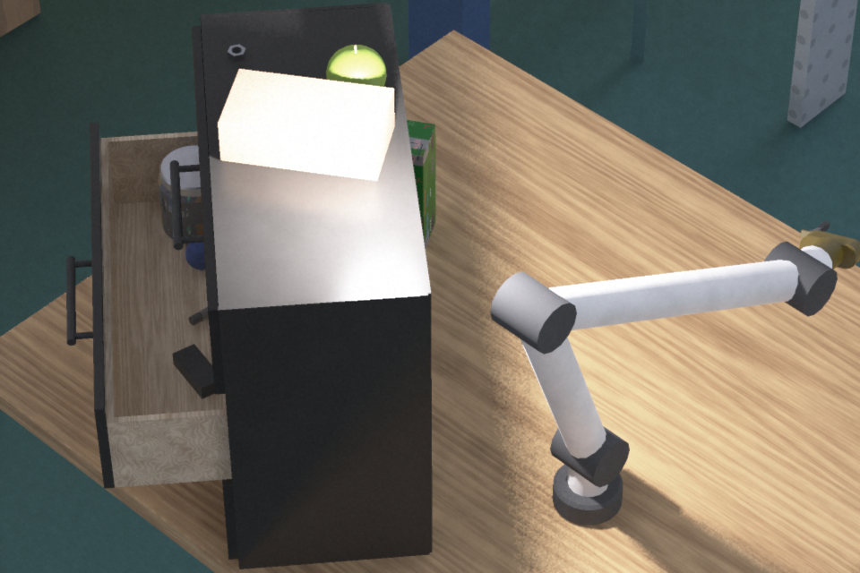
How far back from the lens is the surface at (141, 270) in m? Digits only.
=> 3.40
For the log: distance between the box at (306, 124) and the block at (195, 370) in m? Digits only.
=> 0.35
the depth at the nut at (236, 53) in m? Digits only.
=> 3.27
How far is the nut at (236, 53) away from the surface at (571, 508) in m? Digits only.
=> 0.67
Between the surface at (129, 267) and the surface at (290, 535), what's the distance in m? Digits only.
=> 0.42
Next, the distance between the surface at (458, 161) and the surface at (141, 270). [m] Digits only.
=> 0.56
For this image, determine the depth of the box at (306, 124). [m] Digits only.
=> 3.09
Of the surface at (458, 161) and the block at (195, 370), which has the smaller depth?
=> block at (195, 370)
